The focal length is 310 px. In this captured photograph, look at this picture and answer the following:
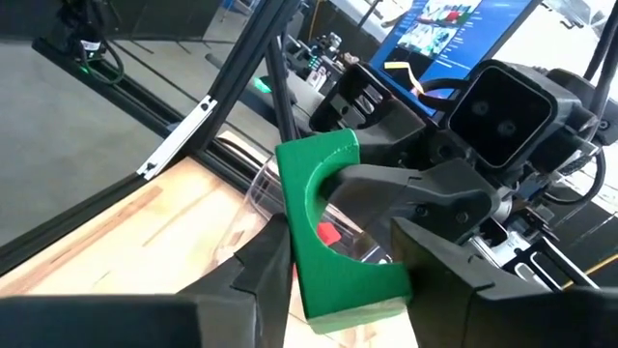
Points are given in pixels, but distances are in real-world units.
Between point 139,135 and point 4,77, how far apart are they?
2.090ft

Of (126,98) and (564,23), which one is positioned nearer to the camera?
(126,98)

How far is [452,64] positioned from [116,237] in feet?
2.496

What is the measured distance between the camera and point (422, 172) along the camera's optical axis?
14.7 cm

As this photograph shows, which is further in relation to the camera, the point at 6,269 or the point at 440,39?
the point at 440,39

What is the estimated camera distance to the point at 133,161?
164.6 cm

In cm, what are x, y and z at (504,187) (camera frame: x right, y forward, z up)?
(10.8, 17.8, -0.7)

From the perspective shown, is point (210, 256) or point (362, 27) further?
point (362, 27)

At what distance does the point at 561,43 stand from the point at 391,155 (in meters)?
3.831

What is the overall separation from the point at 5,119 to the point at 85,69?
132.1 cm

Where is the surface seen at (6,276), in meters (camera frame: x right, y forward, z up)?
(-0.238, 0.241, -0.079)

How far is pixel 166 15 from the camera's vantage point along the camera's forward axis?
2989 millimetres

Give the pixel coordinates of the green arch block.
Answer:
(311, 256)

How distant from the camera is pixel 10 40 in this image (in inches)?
70.69

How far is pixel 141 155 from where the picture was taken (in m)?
1.727

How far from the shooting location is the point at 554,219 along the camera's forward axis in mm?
4020

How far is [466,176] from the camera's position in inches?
5.85

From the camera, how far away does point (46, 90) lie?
166.2 centimetres
